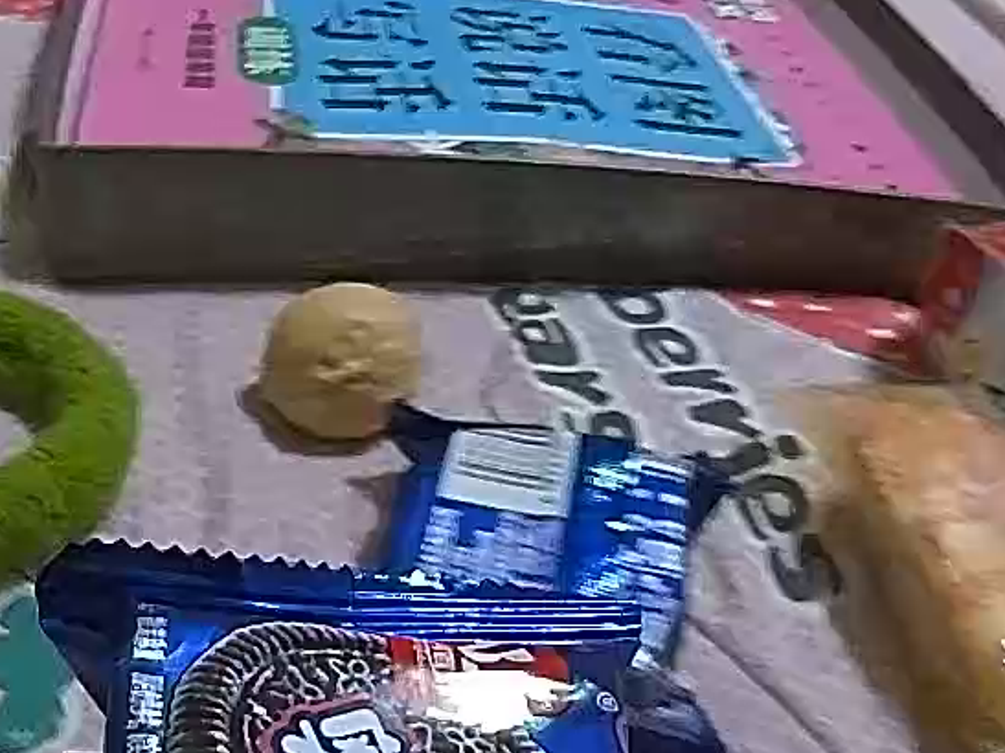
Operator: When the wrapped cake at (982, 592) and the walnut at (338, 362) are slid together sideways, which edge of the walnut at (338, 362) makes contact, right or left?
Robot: right
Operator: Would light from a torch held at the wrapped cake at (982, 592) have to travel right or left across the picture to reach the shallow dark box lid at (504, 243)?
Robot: left
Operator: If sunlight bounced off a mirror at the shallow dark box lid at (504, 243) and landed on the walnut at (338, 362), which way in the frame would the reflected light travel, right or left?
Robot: left
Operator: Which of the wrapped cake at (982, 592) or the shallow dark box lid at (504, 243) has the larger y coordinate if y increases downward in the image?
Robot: the wrapped cake
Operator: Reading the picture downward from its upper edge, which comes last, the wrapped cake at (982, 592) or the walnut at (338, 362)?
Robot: the wrapped cake
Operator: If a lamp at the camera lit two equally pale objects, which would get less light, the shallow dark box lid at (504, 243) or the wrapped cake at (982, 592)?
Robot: the shallow dark box lid
